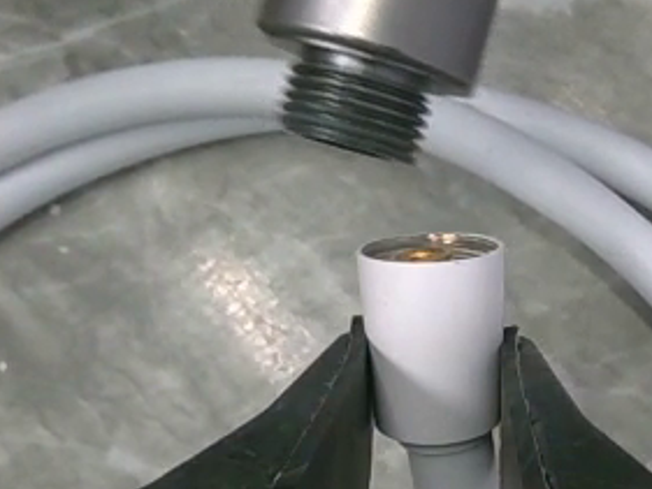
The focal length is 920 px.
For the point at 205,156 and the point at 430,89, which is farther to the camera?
the point at 205,156

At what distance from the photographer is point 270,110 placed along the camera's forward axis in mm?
224

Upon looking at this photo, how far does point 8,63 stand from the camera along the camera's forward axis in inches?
10.49

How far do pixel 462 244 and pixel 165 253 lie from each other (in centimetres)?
12.5

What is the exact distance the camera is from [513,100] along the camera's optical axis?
0.22m

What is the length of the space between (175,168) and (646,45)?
12.9 cm

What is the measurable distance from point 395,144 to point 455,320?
28mm

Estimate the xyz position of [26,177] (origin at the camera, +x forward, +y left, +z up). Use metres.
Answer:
(0.247, 0.076, 0.017)

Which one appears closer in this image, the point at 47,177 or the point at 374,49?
the point at 374,49

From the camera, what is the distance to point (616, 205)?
207mm

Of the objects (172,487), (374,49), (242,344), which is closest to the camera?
(172,487)

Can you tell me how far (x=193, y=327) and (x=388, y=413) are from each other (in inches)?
4.63

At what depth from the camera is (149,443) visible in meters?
0.25

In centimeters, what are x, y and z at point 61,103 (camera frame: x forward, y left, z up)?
(23.4, 6.3, 3.4)

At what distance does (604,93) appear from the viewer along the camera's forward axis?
0.23 meters

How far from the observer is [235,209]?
0.25m

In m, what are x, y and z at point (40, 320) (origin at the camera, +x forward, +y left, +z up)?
(0.260, 0.076, -0.021)

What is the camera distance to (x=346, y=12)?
0.12 m

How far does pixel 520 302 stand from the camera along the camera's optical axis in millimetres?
230

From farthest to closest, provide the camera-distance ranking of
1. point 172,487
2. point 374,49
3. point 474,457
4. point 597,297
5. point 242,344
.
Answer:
1. point 242,344
2. point 597,297
3. point 474,457
4. point 374,49
5. point 172,487

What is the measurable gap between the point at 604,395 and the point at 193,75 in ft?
0.42

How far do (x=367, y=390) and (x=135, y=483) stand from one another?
13.4cm

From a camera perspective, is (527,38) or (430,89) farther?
(527,38)
